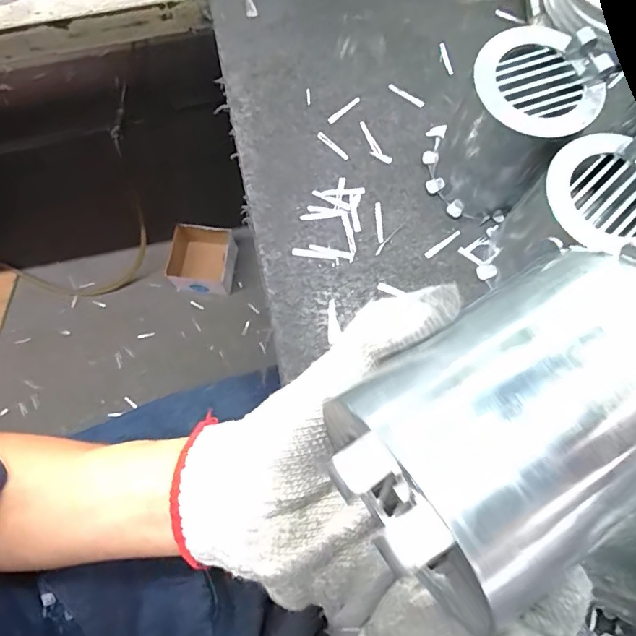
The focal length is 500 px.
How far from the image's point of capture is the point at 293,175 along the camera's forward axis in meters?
0.437

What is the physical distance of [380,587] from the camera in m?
0.203

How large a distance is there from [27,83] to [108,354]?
0.822 meters

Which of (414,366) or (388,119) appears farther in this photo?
(388,119)

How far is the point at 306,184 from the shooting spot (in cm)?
43.4

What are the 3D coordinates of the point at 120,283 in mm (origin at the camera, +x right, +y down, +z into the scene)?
(-490, -85, 1227)

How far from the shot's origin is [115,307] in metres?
1.224

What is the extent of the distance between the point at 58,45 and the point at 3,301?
35.78 inches

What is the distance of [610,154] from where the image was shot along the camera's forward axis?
0.318 metres

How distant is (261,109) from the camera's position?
0.456 meters

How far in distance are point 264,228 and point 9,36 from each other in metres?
0.334

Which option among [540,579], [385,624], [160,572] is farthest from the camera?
[160,572]

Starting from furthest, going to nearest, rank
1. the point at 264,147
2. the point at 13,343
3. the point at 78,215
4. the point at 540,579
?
1. the point at 78,215
2. the point at 13,343
3. the point at 264,147
4. the point at 540,579

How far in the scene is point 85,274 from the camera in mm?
1233

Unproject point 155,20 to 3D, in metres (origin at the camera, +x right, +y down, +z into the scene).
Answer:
(-0.168, -0.306, 0.509)

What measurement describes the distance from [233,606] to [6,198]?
1.260 metres

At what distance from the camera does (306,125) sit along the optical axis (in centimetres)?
45.2

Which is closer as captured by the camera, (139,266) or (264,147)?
(264,147)

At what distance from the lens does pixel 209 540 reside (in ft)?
0.729

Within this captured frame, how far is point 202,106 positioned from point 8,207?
57.3 centimetres

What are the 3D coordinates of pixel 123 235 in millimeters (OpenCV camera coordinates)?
(-566, -241, 1443)

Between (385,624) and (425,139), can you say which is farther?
(425,139)

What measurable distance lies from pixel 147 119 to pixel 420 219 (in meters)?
1.066
